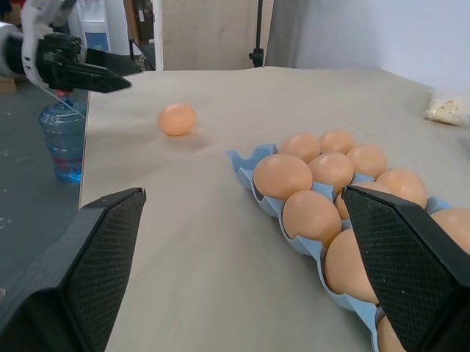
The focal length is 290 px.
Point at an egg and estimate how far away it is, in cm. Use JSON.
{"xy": [177, 119], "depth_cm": 37.2}
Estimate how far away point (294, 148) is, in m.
0.293
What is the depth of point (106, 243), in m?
0.071
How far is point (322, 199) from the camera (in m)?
0.211
